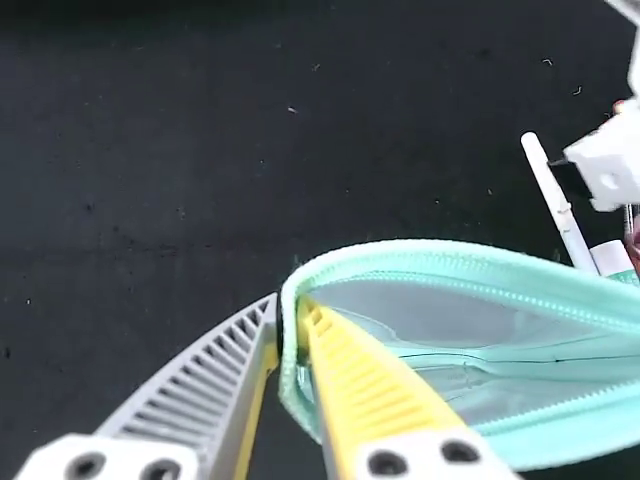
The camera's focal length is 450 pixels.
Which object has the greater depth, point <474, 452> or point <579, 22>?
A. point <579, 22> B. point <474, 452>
A

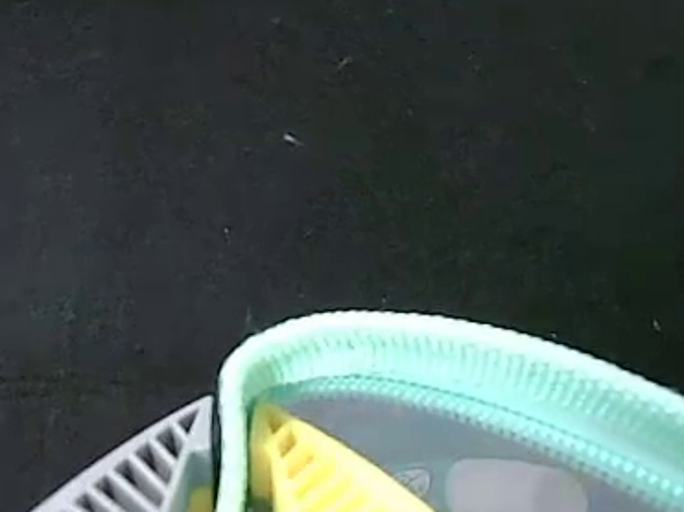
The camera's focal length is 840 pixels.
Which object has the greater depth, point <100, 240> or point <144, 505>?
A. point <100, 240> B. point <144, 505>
A

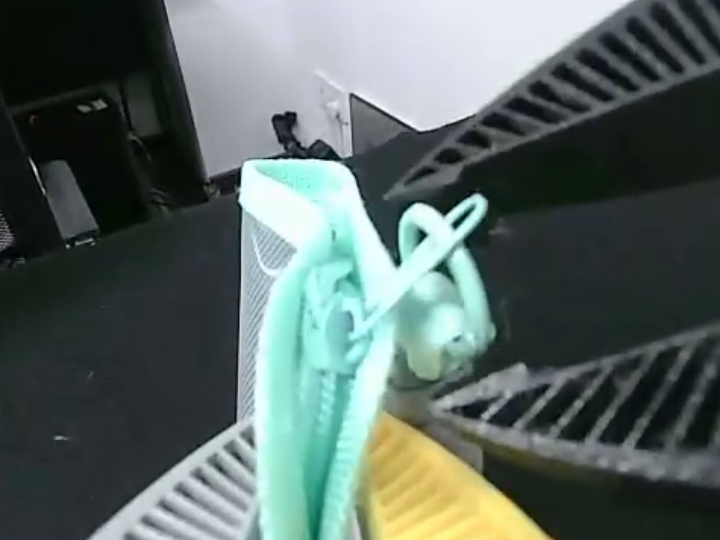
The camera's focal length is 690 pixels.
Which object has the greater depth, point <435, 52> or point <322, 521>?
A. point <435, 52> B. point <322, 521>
A

